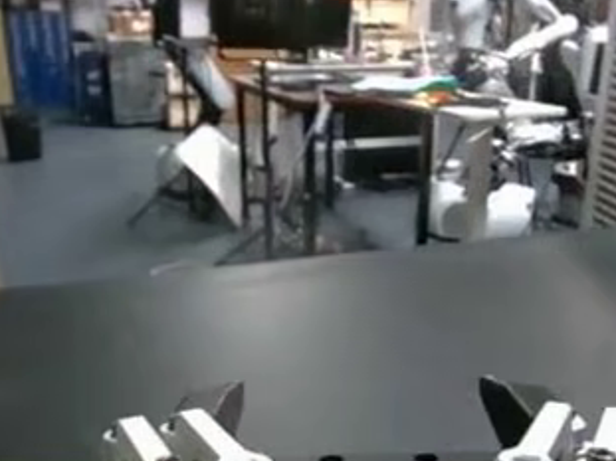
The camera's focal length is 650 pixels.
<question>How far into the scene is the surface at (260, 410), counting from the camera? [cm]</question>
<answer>Approx. 43.8 cm</answer>
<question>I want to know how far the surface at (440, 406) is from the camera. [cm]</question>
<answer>Approx. 44.0 cm</answer>
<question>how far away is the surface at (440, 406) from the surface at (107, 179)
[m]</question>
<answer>Approx. 4.185 m</answer>
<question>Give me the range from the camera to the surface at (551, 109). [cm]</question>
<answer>Approx. 180.1 cm</answer>
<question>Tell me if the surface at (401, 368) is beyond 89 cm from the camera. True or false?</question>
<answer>False</answer>
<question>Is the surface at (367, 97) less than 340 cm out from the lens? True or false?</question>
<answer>True</answer>
